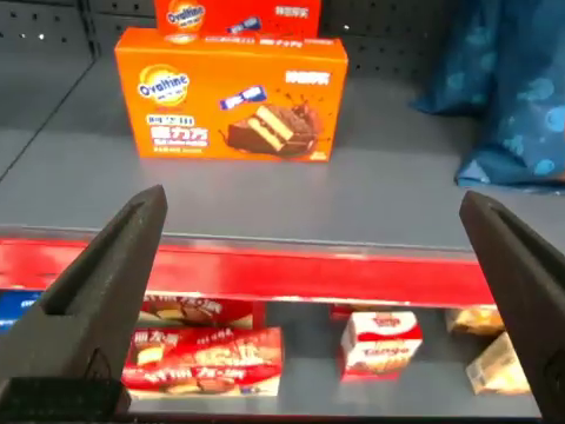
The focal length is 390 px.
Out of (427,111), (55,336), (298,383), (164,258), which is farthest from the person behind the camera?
(298,383)

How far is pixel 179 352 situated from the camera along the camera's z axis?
1.822 ft

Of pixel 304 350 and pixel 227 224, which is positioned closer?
pixel 227 224

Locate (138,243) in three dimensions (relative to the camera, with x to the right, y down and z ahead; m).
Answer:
(-0.037, 0.008, 0.098)

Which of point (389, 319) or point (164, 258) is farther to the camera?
point (389, 319)

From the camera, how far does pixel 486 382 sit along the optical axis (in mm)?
619

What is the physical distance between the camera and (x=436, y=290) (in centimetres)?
31.4

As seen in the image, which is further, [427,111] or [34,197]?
[427,111]

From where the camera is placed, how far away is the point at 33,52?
47.9cm

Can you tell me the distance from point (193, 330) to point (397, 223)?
0.393 meters

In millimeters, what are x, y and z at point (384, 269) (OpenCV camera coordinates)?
(81, 46, 303)

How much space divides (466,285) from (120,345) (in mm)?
294

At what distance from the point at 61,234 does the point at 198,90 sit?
0.507 feet

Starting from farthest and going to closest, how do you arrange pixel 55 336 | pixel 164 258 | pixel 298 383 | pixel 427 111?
1. pixel 298 383
2. pixel 427 111
3. pixel 164 258
4. pixel 55 336

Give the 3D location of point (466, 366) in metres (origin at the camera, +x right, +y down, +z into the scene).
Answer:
(0.329, 0.277, 0.673)

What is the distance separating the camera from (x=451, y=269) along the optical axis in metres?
0.304

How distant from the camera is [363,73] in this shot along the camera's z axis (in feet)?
1.736

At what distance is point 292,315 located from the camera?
70.8cm

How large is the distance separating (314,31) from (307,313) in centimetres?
48.2

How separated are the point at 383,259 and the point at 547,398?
22.1cm

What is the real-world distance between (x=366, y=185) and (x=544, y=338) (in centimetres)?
27.8

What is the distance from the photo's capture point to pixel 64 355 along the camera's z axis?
0.066m

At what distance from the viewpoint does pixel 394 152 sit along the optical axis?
0.396 meters
